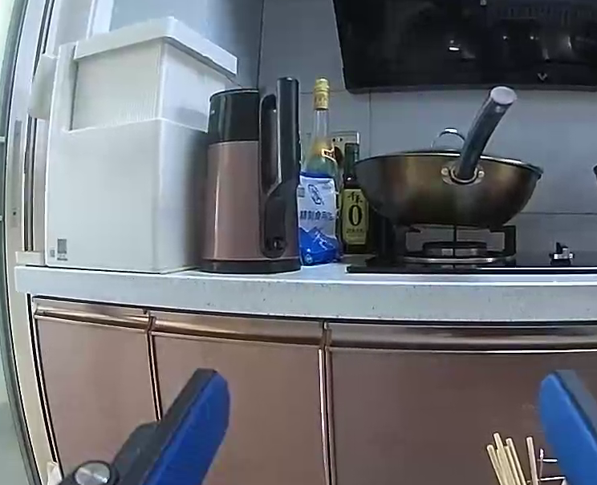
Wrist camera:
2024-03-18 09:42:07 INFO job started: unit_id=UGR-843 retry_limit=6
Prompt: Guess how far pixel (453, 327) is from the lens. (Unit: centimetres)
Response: ~53.1 cm

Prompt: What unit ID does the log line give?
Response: The unit ID in the log line is UGR-843.

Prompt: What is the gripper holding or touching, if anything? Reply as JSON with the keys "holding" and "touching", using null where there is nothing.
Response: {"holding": null, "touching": null}

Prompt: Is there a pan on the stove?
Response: Yes, there is a pan sitting on the stove burner.

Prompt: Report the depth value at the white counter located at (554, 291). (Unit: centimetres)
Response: ~48.7 cm

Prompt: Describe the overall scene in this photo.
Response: This is a kitchen with a pale speckled counter above brownish-pink cabinets. On the counter are a white container, a tall kettle-like jug with a black handle, a blue and white packet and some bottles, with a wok on a gas stove to the right. Two blue gripper fingers show at the bottom, and some thin wooden sticks are at the lower right.

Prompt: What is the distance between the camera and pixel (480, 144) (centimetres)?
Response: ~57.0 cm

